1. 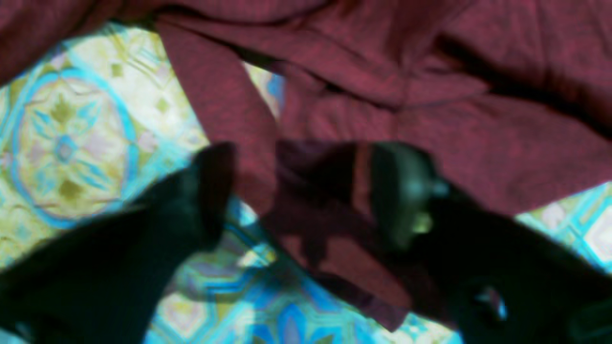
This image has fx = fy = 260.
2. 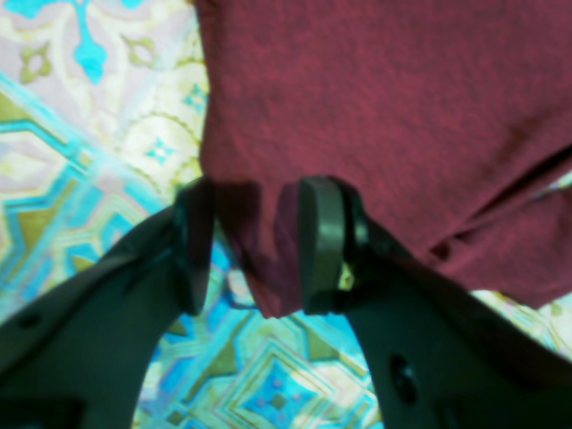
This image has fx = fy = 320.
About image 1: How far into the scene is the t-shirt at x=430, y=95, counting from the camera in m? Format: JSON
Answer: {"value_m": 0.122}
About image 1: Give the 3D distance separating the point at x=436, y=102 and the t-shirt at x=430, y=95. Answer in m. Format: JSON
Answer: {"value_m": 0.004}
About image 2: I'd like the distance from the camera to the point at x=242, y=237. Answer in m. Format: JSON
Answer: {"value_m": 0.147}
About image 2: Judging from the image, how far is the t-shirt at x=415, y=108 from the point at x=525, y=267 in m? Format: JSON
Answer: {"value_m": 0.094}
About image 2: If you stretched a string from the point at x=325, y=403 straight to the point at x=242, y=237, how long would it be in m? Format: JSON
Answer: {"value_m": 0.098}
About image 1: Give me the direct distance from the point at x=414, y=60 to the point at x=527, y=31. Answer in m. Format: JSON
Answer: {"value_m": 0.047}
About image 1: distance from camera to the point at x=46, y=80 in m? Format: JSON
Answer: {"value_m": 0.148}
